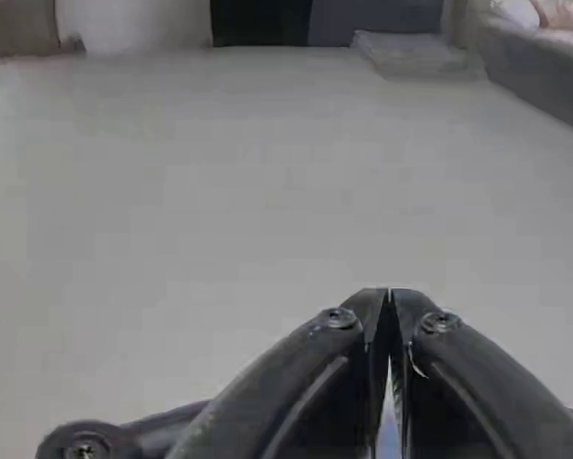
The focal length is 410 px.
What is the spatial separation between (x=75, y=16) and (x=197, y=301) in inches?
104.66

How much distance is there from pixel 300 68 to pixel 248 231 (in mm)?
697

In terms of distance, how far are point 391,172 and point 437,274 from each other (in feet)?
0.72

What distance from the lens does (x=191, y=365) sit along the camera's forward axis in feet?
1.12

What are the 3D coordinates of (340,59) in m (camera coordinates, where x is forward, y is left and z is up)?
(1.130, -0.145, 0.492)

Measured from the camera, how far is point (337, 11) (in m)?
2.54

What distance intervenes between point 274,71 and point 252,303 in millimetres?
777

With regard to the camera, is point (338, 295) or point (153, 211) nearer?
point (338, 295)

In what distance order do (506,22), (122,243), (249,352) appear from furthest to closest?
(506,22), (122,243), (249,352)

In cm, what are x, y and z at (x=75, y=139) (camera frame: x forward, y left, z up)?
(67.8, 37.9, 13.3)

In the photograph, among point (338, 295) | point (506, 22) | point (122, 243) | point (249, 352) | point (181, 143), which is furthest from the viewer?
point (506, 22)

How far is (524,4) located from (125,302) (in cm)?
285.1

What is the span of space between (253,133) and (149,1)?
219.0cm

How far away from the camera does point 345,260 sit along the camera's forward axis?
1.449 feet

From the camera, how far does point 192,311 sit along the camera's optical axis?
15.27 inches

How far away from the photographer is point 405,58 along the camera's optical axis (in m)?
1.03

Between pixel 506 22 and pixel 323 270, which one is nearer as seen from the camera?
pixel 323 270

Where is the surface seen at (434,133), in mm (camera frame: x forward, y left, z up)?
(696, -264, 168)

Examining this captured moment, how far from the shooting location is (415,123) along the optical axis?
0.74m

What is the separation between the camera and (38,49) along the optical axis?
161.4 cm

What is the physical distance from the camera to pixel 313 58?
44.63 inches

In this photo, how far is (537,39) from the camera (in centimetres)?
178.9

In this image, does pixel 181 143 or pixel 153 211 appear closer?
pixel 153 211
